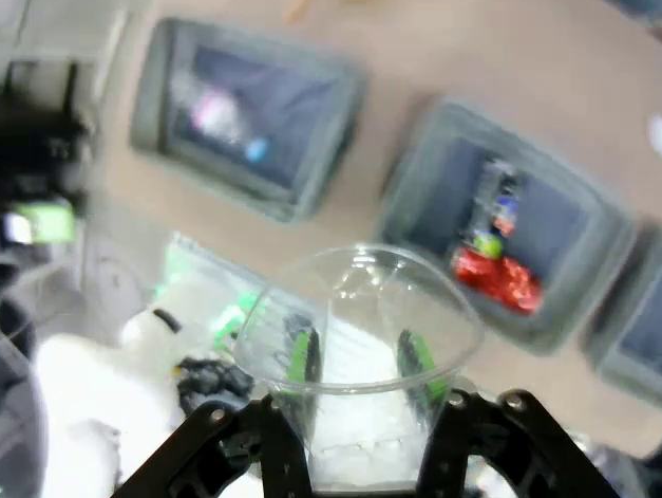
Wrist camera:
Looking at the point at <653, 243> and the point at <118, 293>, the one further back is the point at <118, 293>.
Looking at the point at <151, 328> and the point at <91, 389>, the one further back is the point at <151, 328>.
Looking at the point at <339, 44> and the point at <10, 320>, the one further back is the point at <10, 320>.
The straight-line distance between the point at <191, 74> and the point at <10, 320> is 2152 mm.
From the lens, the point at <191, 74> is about 511 mm away.
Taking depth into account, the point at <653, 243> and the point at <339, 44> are 500 mm apart.
